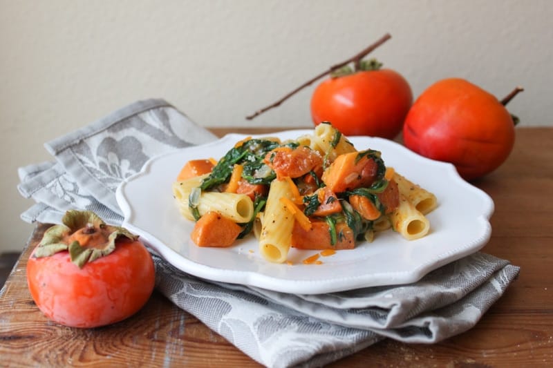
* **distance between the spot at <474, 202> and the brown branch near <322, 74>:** 23 cm.
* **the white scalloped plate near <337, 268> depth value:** 54 cm.
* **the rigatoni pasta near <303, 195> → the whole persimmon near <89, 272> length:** 16 cm.
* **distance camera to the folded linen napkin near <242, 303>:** 53 cm.
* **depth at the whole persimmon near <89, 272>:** 50 cm.
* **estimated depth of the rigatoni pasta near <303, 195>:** 61 cm.
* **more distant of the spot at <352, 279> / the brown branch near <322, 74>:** The brown branch near <322, 74>.
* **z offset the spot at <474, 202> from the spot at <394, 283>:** 10 cm.
